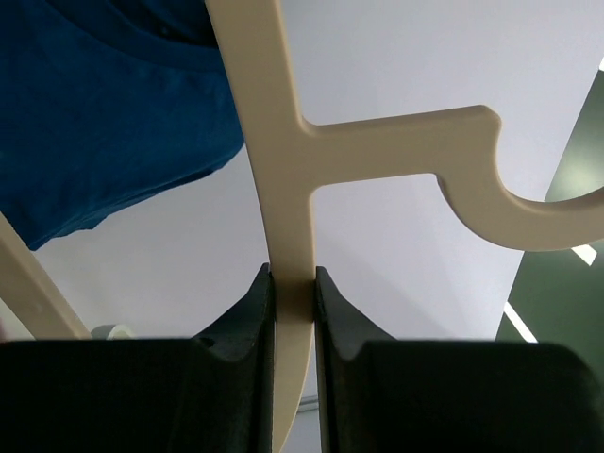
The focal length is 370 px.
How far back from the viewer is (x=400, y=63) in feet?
1.64

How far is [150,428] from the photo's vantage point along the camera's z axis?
3.3 cm

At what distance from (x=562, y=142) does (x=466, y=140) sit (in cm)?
66.4

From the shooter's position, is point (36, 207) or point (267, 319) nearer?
point (267, 319)

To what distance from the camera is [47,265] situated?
612 mm

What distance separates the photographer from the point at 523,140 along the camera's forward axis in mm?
607

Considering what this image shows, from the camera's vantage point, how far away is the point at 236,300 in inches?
28.66

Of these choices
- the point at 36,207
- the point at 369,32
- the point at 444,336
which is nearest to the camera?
the point at 36,207

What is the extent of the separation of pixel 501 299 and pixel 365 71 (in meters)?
0.66

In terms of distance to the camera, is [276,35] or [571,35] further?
[571,35]

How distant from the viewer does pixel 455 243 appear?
723mm

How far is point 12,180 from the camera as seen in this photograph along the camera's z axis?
0.25m

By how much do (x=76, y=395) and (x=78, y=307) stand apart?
77.3 centimetres

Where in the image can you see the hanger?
(377, 142)

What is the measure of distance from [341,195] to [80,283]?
0.48 metres

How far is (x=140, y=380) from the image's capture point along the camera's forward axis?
0.107ft

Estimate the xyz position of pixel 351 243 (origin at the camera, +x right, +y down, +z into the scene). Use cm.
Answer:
(8.9, 2.6, 68.0)

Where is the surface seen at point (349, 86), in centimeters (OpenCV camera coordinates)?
(6.4, -19.8, 50.7)
